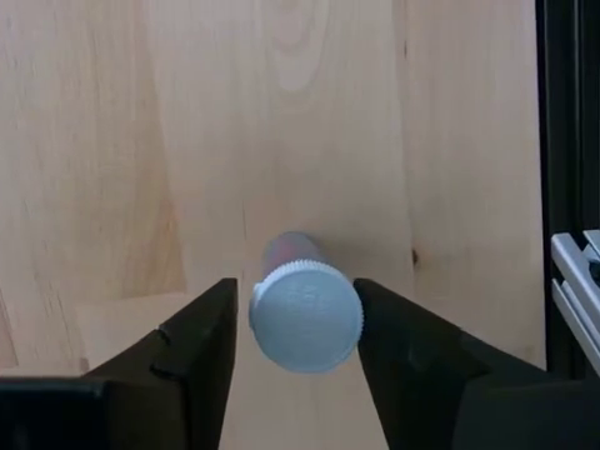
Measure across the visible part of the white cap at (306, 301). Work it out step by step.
Real size ≈ 2.7 cm
Edge pixels: (306, 260), (306, 371)
Size in pixels = 371 - 260 = 111 px
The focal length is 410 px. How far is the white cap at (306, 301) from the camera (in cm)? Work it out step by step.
Depth = focal length × real size / size in pixels = 410 × 2.7 / 111 = 10.0 cm
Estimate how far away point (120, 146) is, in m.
0.156
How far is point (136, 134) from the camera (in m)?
0.156
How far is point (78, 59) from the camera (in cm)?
15.1
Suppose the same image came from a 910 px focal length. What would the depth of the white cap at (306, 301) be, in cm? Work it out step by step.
Depth = focal length × real size / size in pixels = 910 × 2.7 / 111 = 22.1 cm
